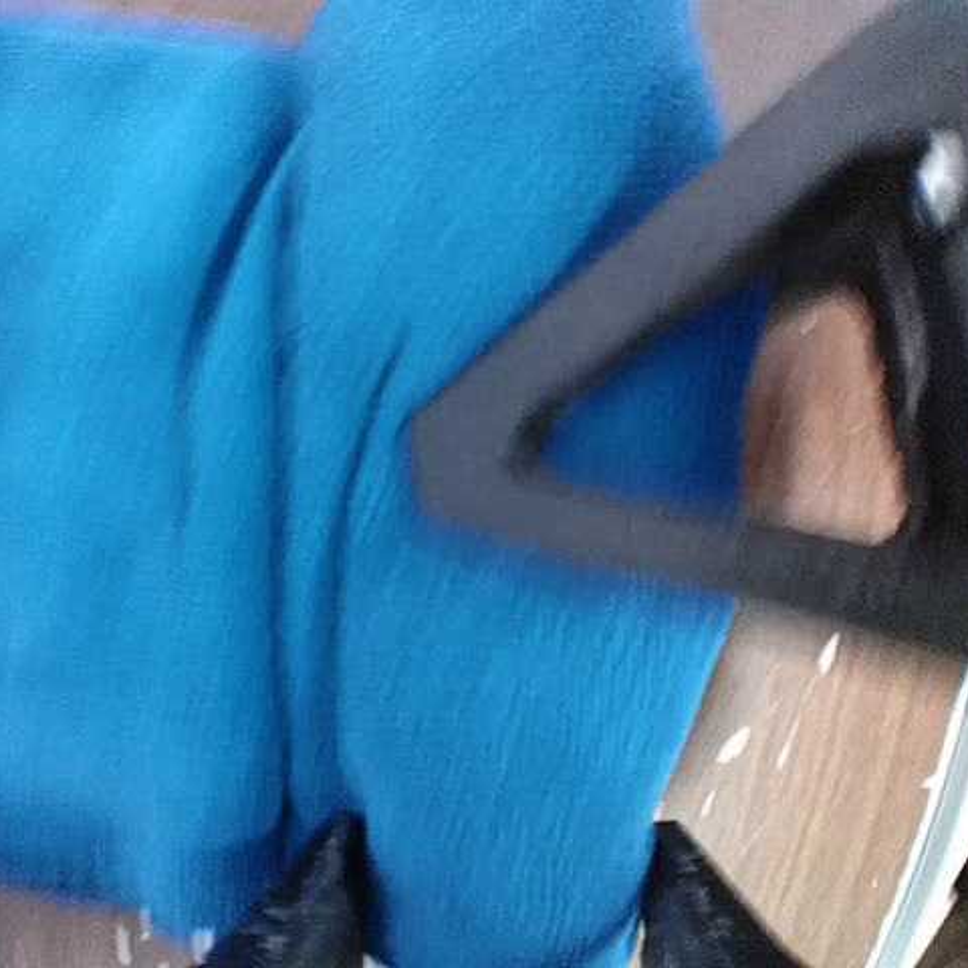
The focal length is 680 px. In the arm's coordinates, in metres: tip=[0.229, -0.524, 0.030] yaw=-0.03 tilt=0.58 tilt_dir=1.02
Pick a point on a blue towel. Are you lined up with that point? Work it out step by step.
Blue towel: at (160, 277)
Spot straight below the gripper: (500, 856)
Gap right in the picture: about -0.053 m
Gap up in the picture: about 0.087 m
Picture right, in the arm's axes = (cos(yaw), sin(yaw)) = (cos(-0.03), sin(-0.03)) = (1.000, -0.030)
Picture up, in the arm's axes = (-sin(yaw), cos(yaw)) = (0.030, 1.000)
Move = gap right * picture right + gap up * picture up = -0.053 * (1.000, -0.030) + 0.087 * (0.030, 1.000) = (-0.050, 0.089) m
Target = tip + move = (0.229, -0.524) + (-0.050, 0.089) = (0.179, -0.435) m
Distance to move = sqrt((-0.050)^2 + 0.089^2) = 0.102 m
Lined up (within 0.02 m)? 0.102 >= 0.02, so no
